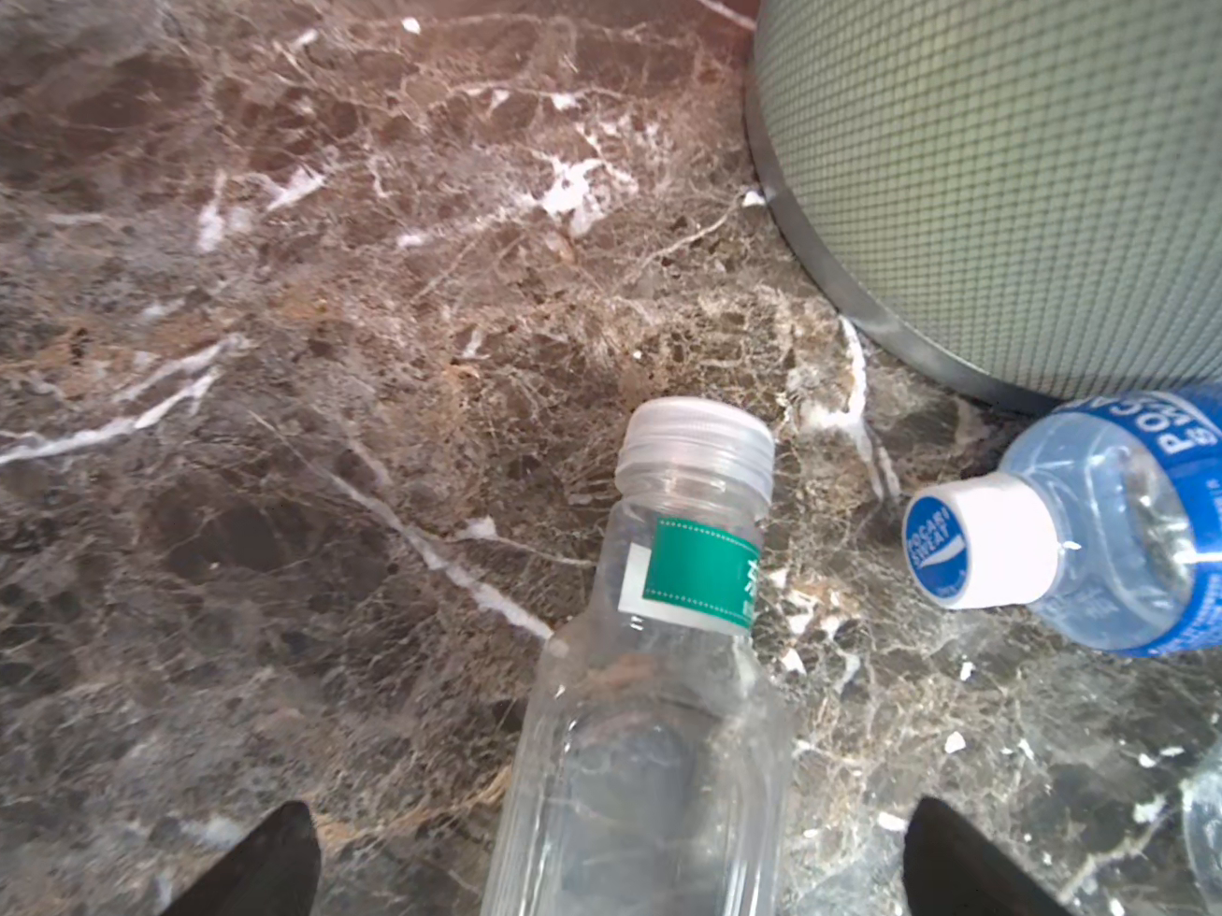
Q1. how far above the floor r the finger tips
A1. 0.087 m

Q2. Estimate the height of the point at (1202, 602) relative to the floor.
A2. 0.057 m

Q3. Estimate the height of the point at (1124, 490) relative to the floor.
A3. 0.055 m

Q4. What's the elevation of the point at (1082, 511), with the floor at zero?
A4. 0.047 m

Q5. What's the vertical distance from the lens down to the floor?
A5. 0.190 m

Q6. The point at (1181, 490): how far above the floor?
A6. 0.063 m

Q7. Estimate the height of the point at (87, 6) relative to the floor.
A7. 0.000 m

